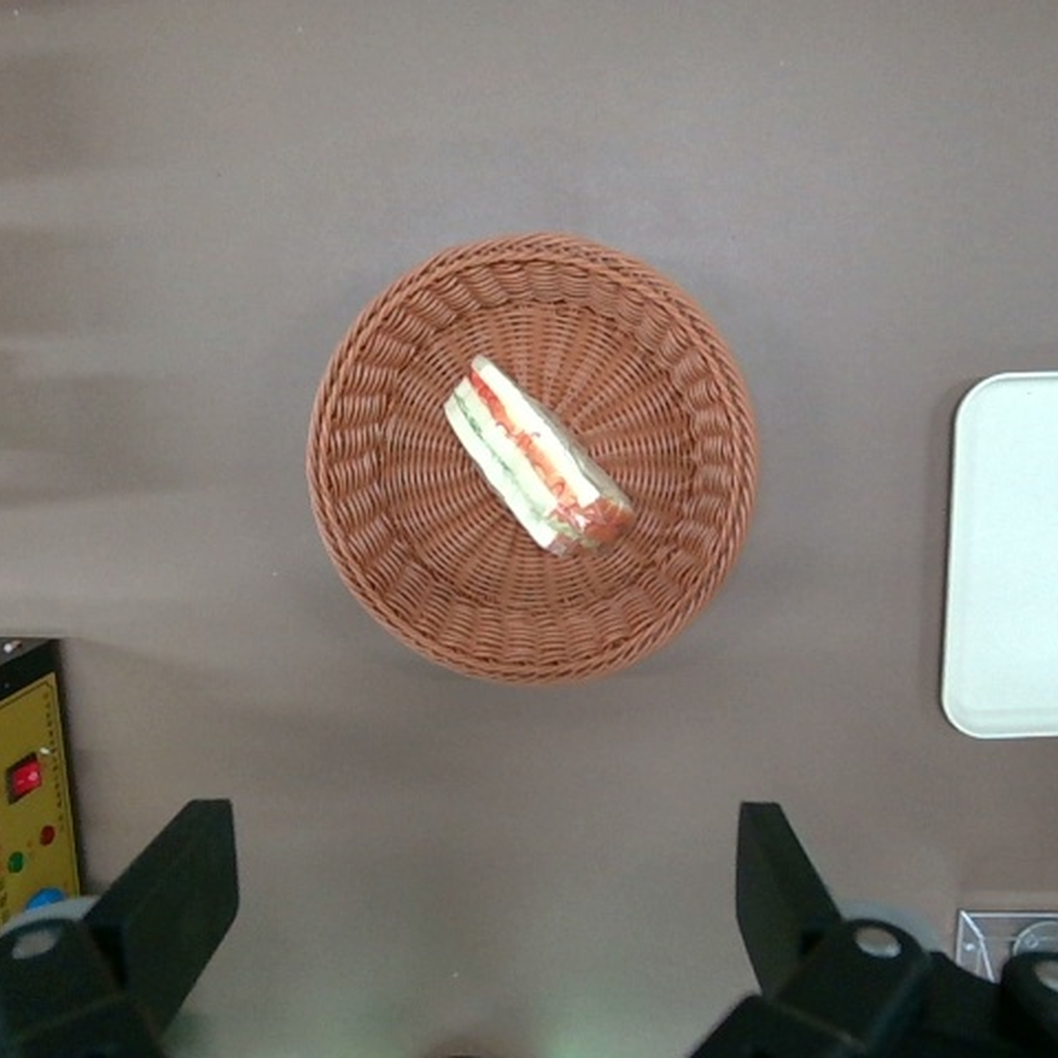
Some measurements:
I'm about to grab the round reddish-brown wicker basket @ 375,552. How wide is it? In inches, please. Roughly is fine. 12
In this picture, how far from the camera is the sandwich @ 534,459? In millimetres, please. 507
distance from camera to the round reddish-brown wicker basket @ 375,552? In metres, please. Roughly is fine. 0.59
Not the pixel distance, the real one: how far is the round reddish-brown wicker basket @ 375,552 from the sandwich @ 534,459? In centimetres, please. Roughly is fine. 15
